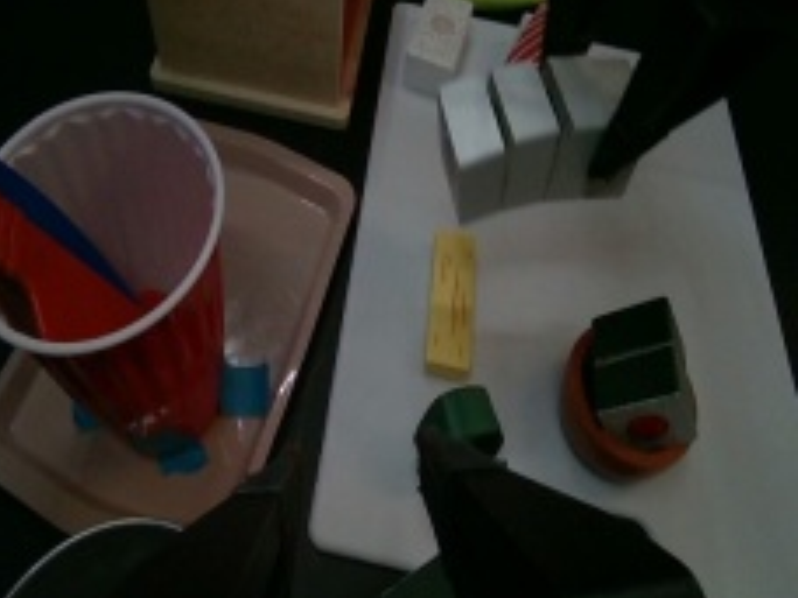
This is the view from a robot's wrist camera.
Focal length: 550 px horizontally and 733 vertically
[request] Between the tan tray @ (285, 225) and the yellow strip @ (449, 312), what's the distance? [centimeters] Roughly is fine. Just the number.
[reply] 8
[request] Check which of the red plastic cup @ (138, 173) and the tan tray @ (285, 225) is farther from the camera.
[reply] tan tray
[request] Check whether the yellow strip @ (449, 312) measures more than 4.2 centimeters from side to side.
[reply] Nope.
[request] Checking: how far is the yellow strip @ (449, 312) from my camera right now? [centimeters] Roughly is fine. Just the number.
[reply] 24
